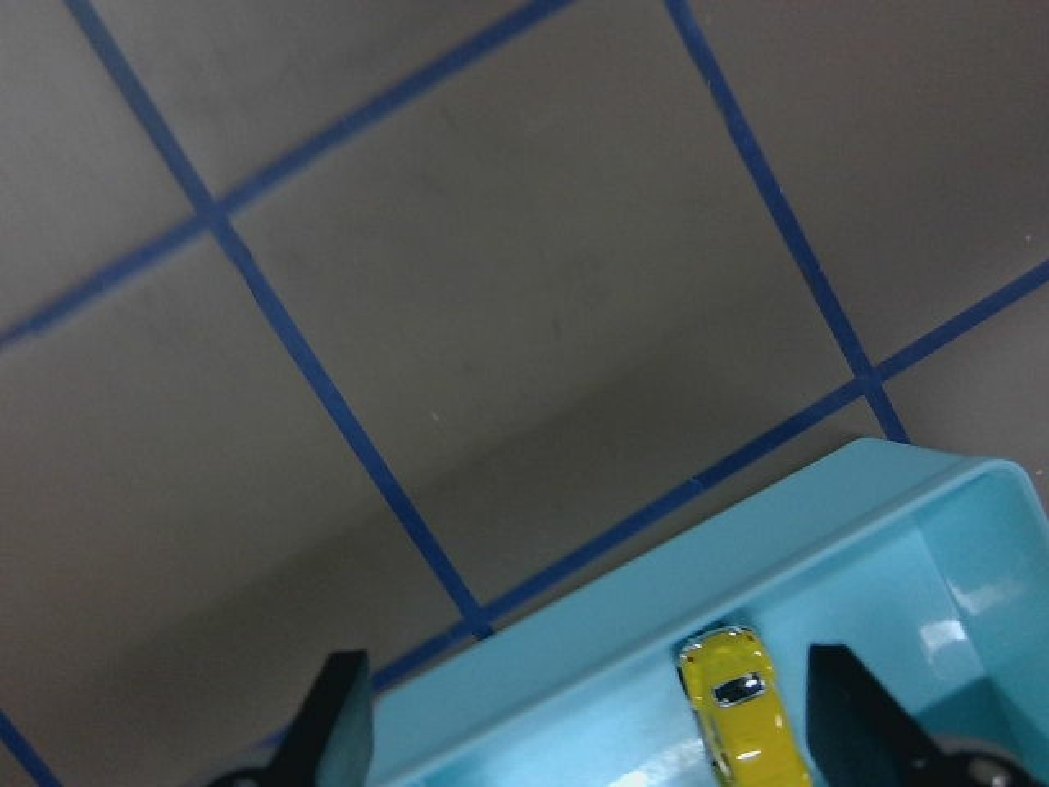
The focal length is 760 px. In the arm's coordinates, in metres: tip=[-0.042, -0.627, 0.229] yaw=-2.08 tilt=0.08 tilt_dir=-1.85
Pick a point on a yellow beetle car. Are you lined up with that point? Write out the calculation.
Yellow beetle car: pixel (726, 668)
Spot straight below the gripper: (517, 465)
Gap right in the image ~ 0.100 m
Gap up in the image ~ -0.100 m
Image right, in the arm's axes = (cos(yaw), sin(yaw)) = (cos(-2.08), sin(-2.08)) = (-0.487, -0.873)
Image up, in the arm's axes = (-sin(yaw), cos(yaw)) = (0.873, -0.487)
Move = gap right * image right + gap up * image up = 0.100 * (-0.487, -0.873) + (-0.100) * (0.873, -0.487) = (-0.136, -0.039) m
New position = tip + move = (-0.042, -0.627) + (-0.136, -0.039) = (-0.178, -0.666) m
Length of the move = sqrt((-0.136)**2 + (-0.039)**2) = 0.141 m
Lined up (within 0.02 m)? 0.141 >= 0.02, so no
